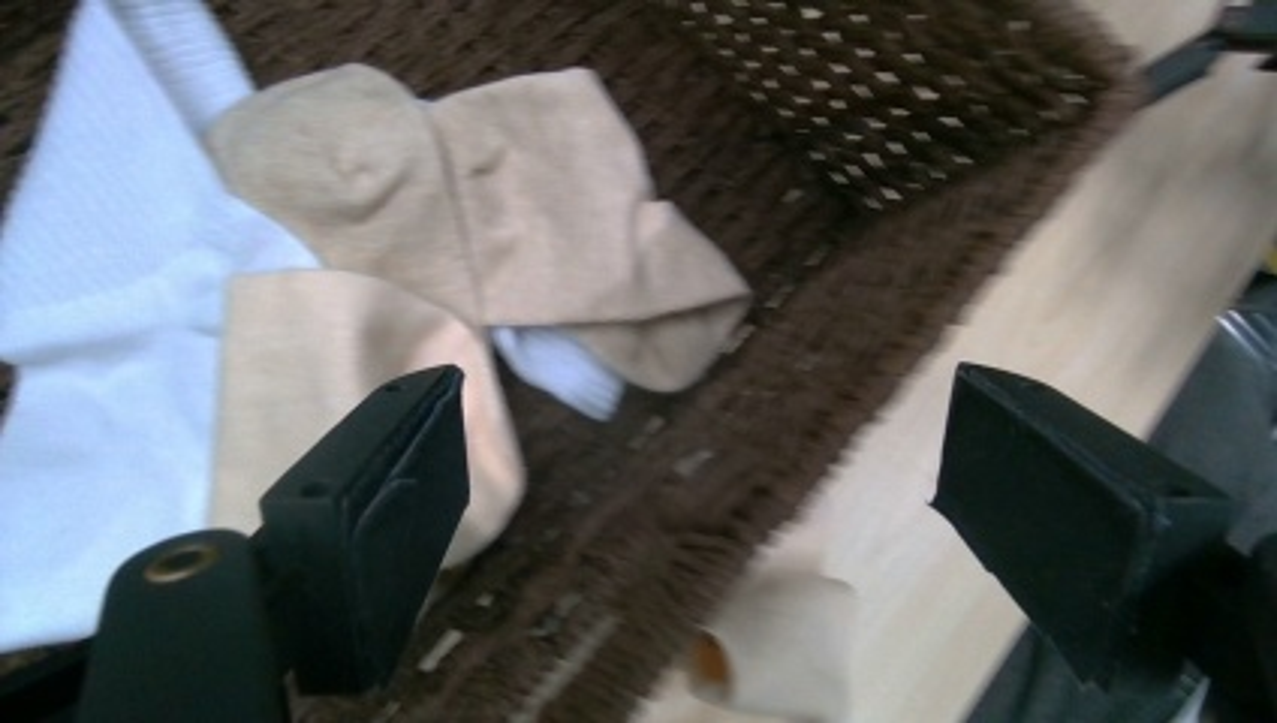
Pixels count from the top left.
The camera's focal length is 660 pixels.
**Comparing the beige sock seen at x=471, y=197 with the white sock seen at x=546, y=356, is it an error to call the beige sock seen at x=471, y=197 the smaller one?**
Yes.

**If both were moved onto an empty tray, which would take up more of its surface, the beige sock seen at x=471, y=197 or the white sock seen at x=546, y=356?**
The beige sock.

